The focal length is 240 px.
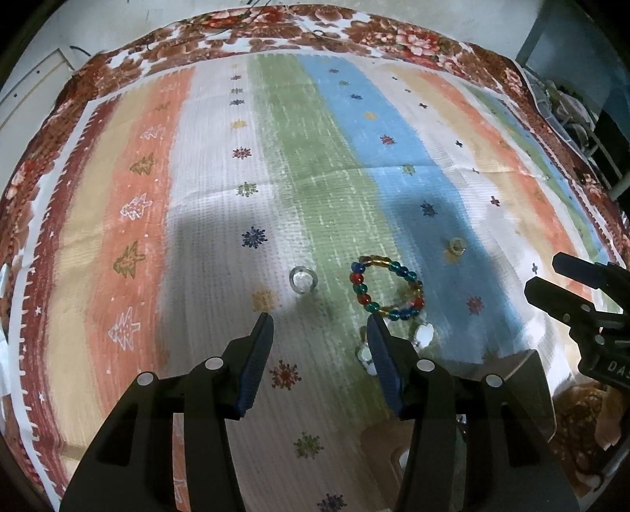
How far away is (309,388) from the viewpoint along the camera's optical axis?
16.2cm

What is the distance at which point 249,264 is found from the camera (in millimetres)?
197

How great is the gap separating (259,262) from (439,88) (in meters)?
0.602

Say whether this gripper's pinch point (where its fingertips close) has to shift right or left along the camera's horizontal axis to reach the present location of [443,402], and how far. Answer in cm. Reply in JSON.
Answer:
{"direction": "right", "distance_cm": 3.7}

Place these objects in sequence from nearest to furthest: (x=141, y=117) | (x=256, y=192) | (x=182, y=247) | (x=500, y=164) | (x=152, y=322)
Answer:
(x=152, y=322)
(x=182, y=247)
(x=256, y=192)
(x=141, y=117)
(x=500, y=164)

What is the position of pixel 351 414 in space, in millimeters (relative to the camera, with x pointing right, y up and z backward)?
(24, -119, -157)

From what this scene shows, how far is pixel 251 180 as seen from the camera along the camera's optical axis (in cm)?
23.5

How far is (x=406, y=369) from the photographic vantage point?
0.247ft

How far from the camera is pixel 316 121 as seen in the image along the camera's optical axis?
0.290 m

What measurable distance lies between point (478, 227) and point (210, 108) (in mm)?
403

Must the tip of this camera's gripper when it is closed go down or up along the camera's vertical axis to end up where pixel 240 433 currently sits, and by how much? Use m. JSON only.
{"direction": "down", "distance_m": 0.091}

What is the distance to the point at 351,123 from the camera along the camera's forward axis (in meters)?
0.297

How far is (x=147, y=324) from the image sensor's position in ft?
0.520

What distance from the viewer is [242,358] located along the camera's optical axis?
0.081m

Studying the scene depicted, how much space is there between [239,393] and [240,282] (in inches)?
5.14

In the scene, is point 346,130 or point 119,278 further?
point 346,130

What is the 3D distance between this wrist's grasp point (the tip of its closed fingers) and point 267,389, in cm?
7.5

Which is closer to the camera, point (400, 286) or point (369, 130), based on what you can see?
point (400, 286)

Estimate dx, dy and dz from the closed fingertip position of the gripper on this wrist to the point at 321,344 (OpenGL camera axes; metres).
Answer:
(0.002, -0.030, -0.049)

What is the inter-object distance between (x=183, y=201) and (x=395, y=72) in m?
0.545

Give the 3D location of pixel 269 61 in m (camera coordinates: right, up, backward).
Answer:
(-0.105, 0.411, -0.369)

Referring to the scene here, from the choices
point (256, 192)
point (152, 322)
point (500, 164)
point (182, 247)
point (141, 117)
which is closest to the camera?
point (152, 322)

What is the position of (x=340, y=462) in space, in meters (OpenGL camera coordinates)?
(0.016, -0.154, -0.136)

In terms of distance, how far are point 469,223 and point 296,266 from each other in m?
0.213

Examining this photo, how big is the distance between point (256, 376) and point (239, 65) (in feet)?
1.764

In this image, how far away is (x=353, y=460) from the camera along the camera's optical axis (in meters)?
0.138

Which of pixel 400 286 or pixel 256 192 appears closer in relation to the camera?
pixel 400 286
